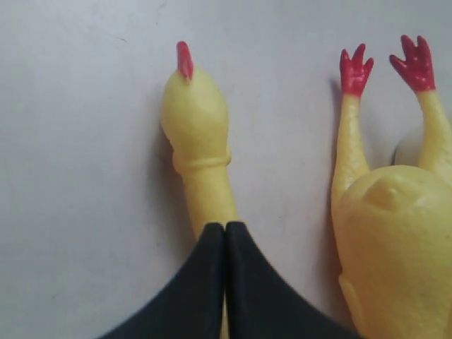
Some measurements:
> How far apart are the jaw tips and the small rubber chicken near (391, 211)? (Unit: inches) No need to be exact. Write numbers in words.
Five inches.
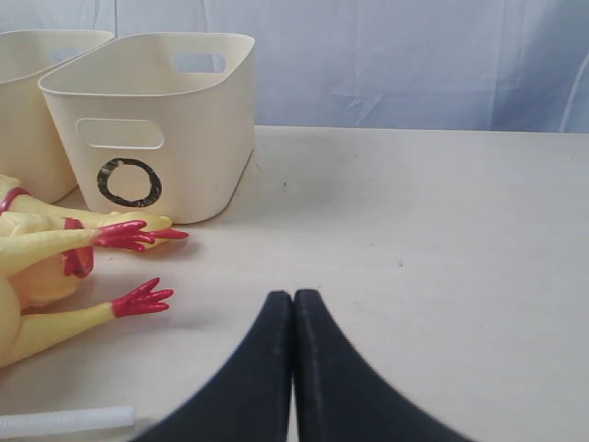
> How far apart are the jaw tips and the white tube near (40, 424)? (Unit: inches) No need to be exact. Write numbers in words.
Ten inches.
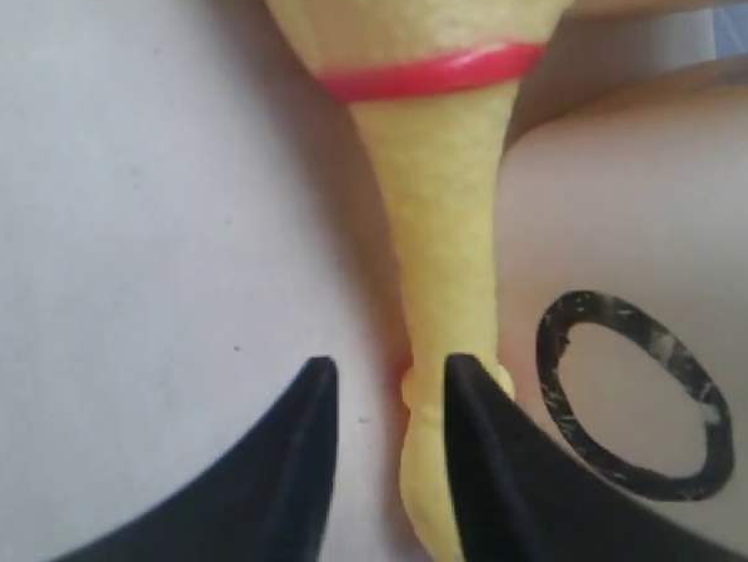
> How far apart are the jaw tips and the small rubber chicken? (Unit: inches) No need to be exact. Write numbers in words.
Three inches.
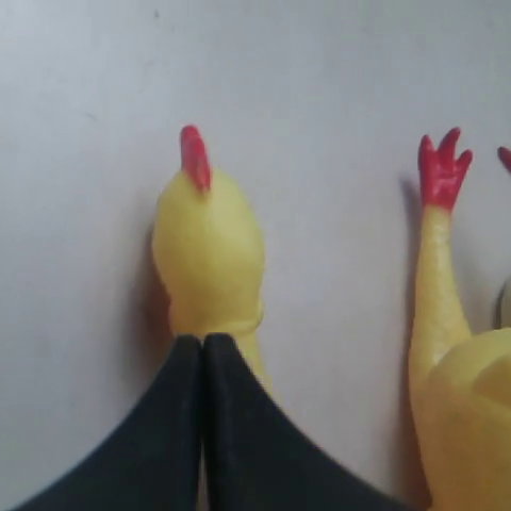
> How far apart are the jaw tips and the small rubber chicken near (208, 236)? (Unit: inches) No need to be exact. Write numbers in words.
Two inches.
